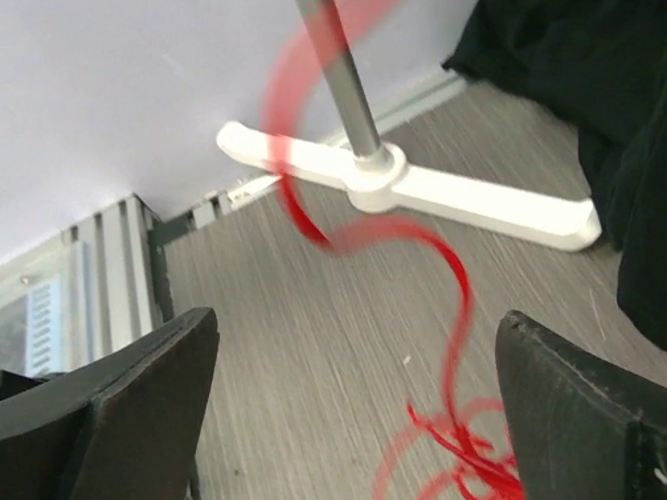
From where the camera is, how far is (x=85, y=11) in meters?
0.470

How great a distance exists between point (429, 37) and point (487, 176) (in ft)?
0.673

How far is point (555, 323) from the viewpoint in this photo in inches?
14.52

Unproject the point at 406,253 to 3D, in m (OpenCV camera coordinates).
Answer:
(0.058, 0.003, 0.445)

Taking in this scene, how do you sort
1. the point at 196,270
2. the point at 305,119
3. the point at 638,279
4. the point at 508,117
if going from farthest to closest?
the point at 305,119, the point at 196,270, the point at 508,117, the point at 638,279

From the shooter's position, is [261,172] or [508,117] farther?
[261,172]

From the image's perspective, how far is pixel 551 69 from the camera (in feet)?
1.514

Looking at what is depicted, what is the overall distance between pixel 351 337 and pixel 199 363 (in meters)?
0.292

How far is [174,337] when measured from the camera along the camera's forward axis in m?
0.120

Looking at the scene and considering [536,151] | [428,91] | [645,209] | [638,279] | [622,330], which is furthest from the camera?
[428,91]

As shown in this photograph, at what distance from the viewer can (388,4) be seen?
54.3cm

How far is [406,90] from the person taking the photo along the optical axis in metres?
0.605

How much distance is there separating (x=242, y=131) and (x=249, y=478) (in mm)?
327

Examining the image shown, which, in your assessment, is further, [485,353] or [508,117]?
[508,117]

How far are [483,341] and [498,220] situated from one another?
0.090m

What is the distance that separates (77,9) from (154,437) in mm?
459

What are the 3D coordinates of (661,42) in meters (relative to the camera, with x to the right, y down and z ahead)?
(0.245, -0.155, 0.413)

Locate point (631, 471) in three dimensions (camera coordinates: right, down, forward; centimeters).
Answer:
(3.9, 2.9, 7.2)

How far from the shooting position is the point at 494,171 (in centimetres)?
45.8

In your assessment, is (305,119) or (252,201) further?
(305,119)

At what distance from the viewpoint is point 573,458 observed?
0.092 m

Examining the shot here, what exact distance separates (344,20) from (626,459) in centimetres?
53.0

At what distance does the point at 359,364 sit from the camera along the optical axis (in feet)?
1.340
